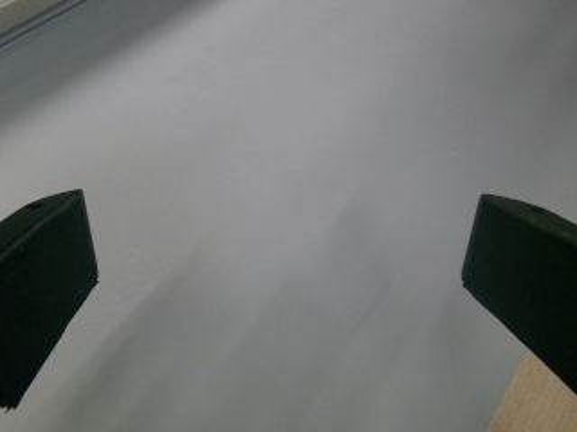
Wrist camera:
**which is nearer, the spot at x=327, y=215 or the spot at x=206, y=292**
spot at x=206, y=292

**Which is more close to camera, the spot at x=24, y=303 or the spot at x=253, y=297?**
spot at x=24, y=303

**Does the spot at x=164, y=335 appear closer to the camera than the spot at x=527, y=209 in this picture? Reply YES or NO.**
NO

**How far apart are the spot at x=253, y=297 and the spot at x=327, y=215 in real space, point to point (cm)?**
4.2

